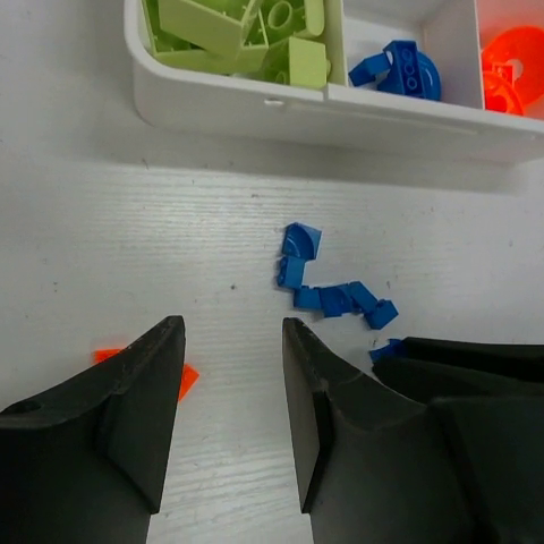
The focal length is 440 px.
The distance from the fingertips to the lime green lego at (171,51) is 11.0 cm.
